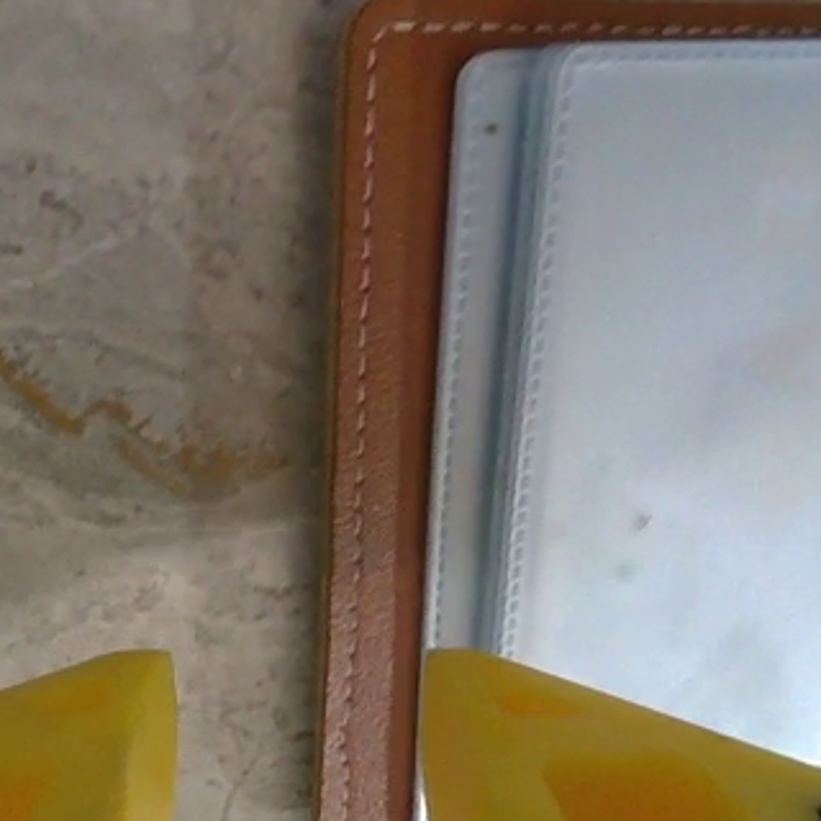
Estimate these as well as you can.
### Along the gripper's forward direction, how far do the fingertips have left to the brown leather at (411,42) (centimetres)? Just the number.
3

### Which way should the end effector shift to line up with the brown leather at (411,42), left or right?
right

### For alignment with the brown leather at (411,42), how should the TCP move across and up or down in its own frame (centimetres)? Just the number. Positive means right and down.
[1, -6]

